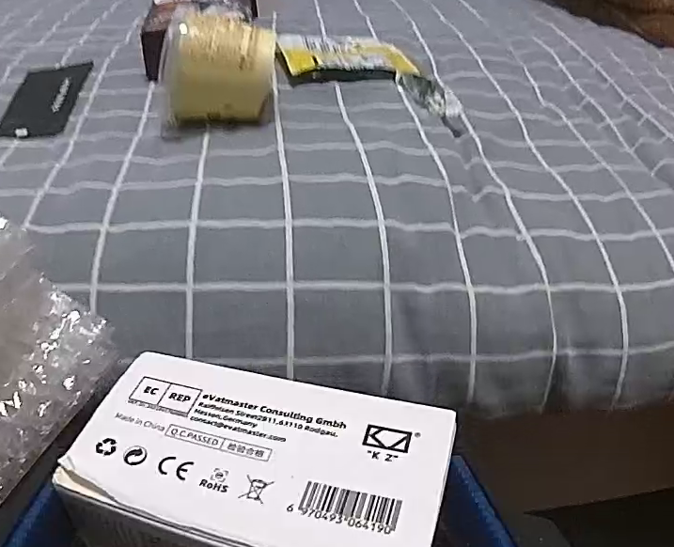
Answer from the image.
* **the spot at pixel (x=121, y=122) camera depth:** 16 in
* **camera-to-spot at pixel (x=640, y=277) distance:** 13 in
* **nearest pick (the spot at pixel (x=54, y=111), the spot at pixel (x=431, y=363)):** The spot at pixel (x=431, y=363)
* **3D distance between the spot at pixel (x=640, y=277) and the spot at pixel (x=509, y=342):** 4 in
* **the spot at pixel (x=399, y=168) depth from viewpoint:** 14 in
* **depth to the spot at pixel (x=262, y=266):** 11 in
